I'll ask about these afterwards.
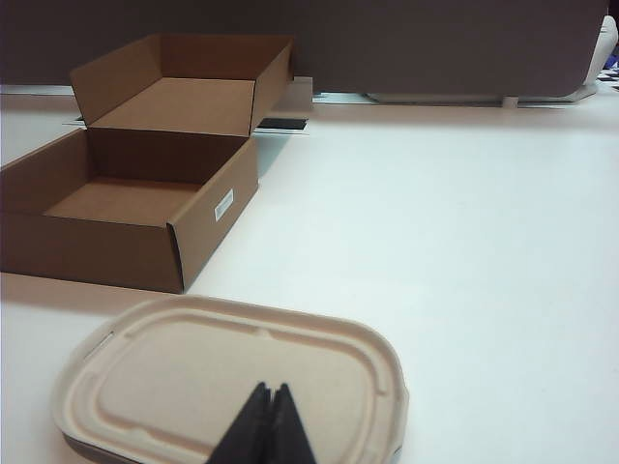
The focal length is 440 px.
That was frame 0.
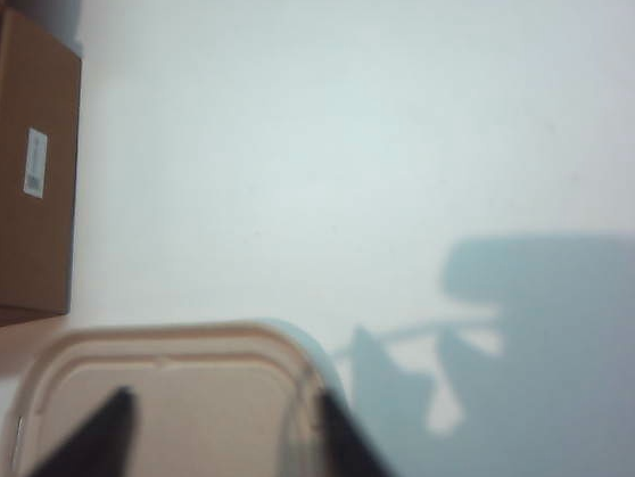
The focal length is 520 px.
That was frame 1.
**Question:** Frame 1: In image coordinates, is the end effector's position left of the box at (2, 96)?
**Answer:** No

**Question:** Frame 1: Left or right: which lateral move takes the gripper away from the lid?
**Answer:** Right

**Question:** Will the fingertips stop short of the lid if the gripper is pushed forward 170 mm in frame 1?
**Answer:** No

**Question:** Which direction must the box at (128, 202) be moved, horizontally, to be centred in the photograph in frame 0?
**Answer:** Right

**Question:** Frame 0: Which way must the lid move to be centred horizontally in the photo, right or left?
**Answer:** Right

